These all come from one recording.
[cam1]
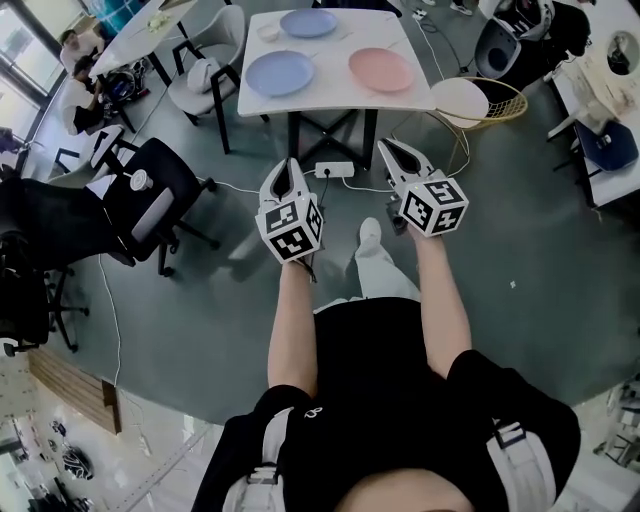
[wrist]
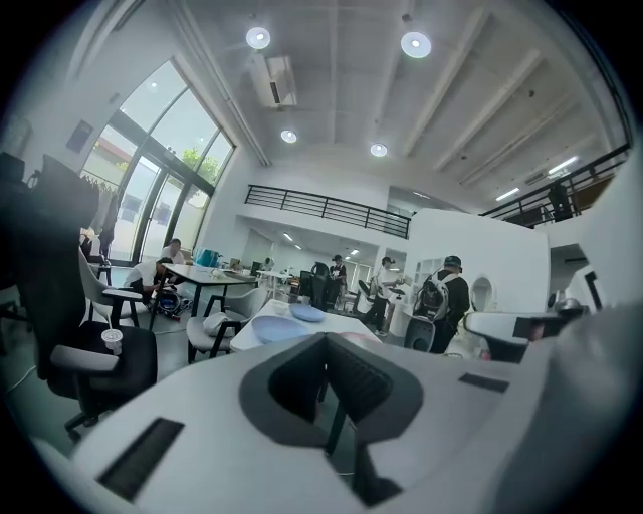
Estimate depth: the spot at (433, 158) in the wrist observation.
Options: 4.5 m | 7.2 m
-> 4.5 m
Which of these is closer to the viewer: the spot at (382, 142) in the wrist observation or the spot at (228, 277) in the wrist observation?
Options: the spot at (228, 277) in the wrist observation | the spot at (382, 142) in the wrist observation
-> the spot at (228, 277) in the wrist observation
